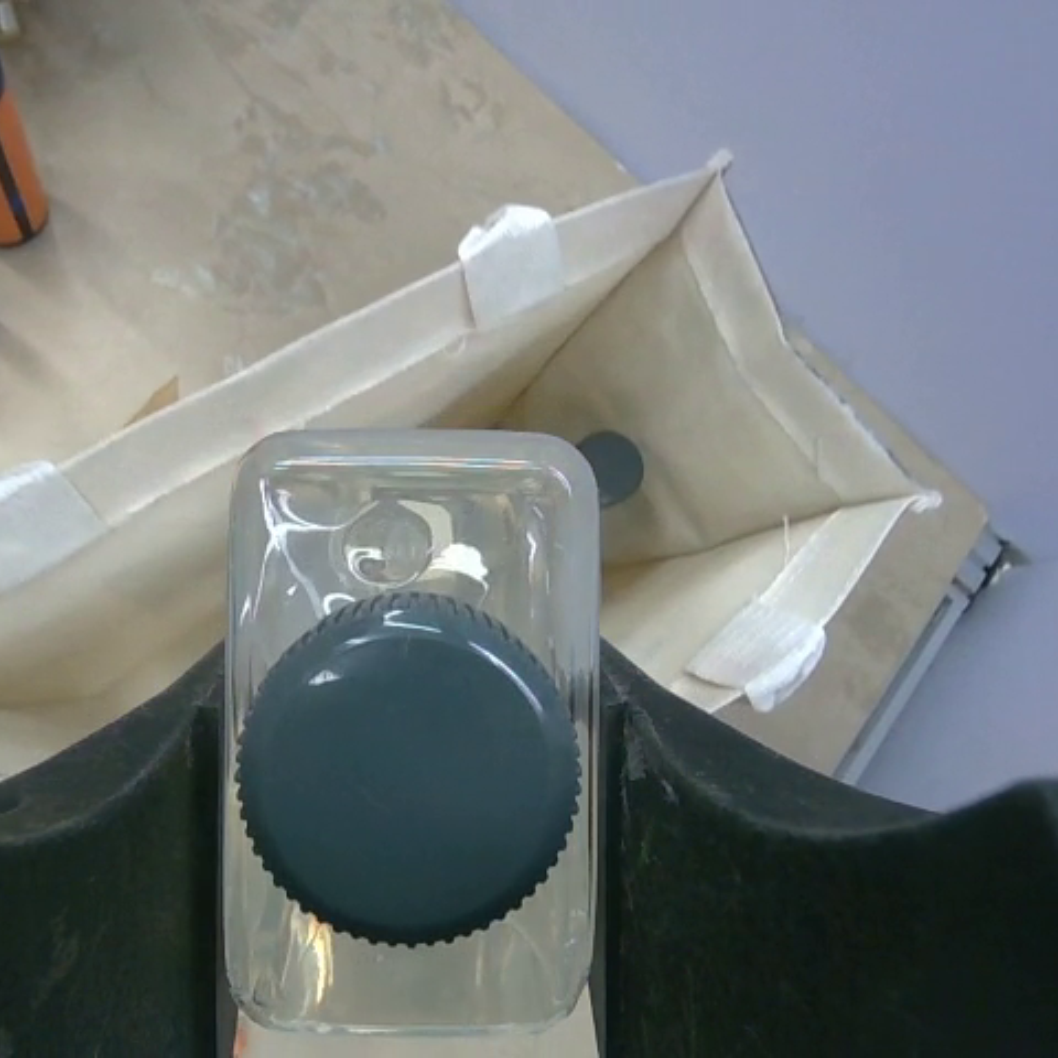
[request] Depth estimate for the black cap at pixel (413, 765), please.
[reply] 8.5 centimeters.
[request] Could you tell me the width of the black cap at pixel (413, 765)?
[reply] 3.4 centimeters.
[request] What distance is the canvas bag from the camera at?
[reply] 29.6 centimeters.
